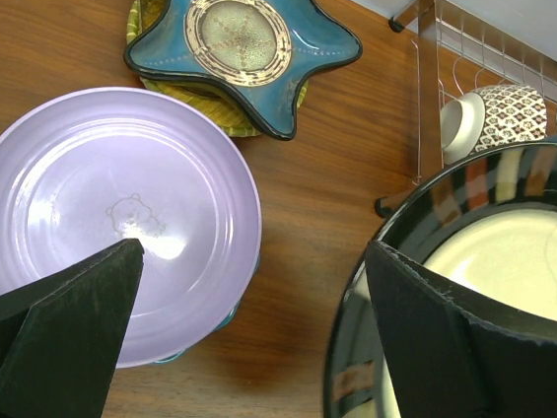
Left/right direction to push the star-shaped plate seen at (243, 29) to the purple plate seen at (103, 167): left.
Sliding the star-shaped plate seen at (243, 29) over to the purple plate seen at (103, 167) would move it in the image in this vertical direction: down.
